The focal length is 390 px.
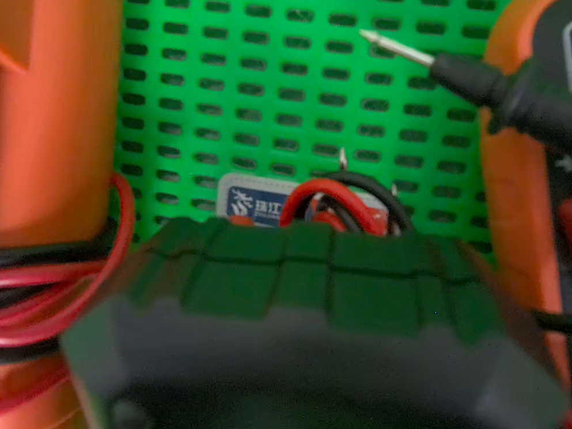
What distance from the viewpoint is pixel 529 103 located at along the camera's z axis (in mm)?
60

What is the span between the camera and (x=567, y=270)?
0.233 feet

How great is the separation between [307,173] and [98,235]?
57 millimetres

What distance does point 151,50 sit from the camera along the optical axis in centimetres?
11.3

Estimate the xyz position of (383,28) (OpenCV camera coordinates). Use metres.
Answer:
(0.026, -0.047, 0.101)

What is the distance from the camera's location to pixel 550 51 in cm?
6.9

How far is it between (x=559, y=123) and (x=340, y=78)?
58mm

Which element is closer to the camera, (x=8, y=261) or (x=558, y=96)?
(x=558, y=96)

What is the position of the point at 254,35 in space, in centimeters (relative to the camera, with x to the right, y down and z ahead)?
(-0.9, -4.7, 10.9)

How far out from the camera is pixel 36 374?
92 millimetres

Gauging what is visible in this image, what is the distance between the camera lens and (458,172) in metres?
0.10

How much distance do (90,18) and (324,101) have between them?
0.06 m

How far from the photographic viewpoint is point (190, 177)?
4.63 inches

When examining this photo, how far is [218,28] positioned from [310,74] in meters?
0.03

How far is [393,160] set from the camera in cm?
10.6

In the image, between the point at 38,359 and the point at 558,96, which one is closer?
the point at 558,96

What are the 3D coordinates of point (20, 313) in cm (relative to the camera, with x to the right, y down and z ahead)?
(-5.5, 1.9, 8.5)

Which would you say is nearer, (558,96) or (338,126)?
(558,96)

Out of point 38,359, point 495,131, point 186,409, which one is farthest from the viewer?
point 38,359

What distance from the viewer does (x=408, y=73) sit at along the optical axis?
0.10 metres

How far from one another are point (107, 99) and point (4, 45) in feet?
0.09

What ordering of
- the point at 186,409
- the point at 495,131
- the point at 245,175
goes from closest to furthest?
the point at 186,409 < the point at 495,131 < the point at 245,175
